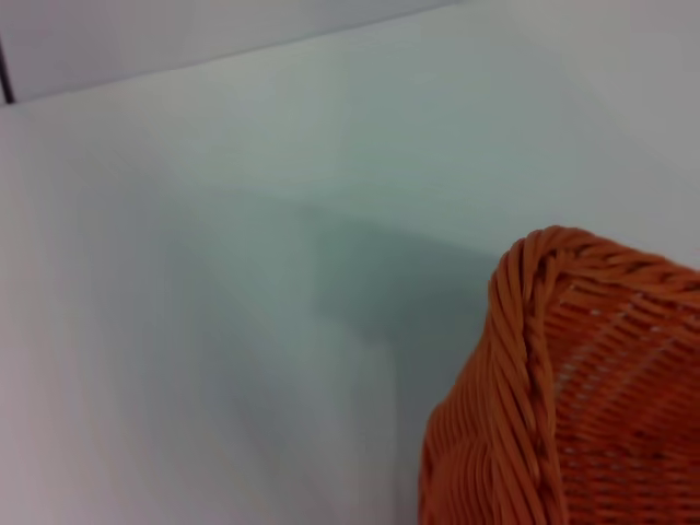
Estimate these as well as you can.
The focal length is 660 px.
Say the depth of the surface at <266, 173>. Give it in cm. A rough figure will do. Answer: 34 centimetres
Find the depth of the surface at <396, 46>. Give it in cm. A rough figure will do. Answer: 40 centimetres
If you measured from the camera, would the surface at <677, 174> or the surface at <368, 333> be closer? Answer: the surface at <368, 333>
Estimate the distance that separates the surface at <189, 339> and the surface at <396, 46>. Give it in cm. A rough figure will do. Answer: 22 centimetres
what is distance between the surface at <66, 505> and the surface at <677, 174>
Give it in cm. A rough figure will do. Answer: 38 centimetres
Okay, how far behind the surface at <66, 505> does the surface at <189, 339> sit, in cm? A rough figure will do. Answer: 4 centimetres
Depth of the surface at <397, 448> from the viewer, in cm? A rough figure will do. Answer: 29 centimetres
